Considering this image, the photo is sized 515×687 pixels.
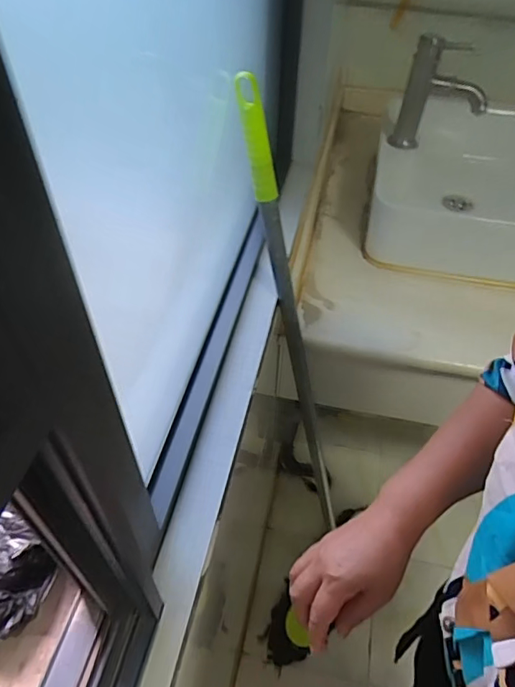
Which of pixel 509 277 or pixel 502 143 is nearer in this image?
pixel 509 277

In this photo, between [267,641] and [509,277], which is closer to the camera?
[509,277]

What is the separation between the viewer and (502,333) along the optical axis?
2.686 ft

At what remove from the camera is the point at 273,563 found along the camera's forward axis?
131.9 centimetres

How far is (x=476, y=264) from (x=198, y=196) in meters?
0.51

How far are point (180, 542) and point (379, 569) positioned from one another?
19.1cm

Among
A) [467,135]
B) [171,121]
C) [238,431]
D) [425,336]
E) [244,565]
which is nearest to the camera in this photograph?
[238,431]

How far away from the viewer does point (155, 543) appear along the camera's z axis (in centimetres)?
47.8

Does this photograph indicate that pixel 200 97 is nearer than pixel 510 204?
Yes

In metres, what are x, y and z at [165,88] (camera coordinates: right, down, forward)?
(-0.113, -0.313, 0.608)

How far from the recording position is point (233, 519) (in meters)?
1.39

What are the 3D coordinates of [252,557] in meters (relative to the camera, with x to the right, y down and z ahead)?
(-0.014, 0.570, 1.321)

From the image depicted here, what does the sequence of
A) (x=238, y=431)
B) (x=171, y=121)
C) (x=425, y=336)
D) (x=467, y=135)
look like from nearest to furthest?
(x=238, y=431) → (x=171, y=121) → (x=425, y=336) → (x=467, y=135)

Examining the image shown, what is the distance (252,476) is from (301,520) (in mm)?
188

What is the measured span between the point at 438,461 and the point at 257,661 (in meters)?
0.97

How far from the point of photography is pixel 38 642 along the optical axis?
17.91 inches

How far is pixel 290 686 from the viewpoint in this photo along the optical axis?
1151 mm

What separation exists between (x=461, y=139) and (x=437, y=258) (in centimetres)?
38.5

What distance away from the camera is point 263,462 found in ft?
4.78

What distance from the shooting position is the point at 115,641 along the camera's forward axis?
40.5cm

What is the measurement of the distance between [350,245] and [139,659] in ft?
2.77

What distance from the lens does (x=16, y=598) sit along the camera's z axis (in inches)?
17.35

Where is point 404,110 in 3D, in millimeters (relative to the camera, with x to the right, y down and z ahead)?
(296, -468, 996)
